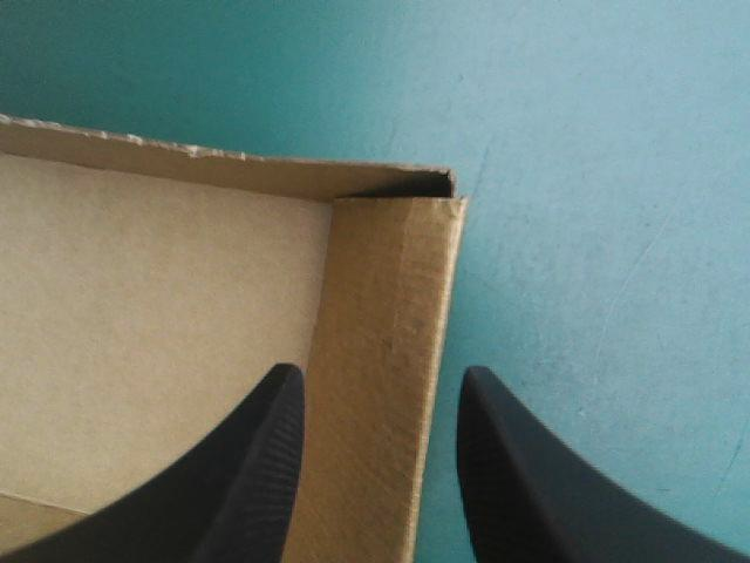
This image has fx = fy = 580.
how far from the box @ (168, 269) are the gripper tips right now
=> about 193 millimetres
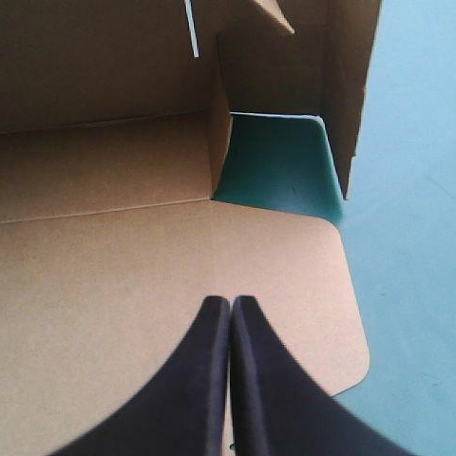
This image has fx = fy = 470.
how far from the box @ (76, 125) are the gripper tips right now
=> about 353 millimetres
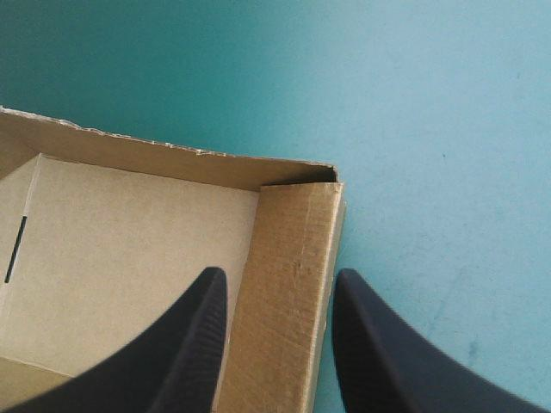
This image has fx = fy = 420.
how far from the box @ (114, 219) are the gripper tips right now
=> about 250 millimetres
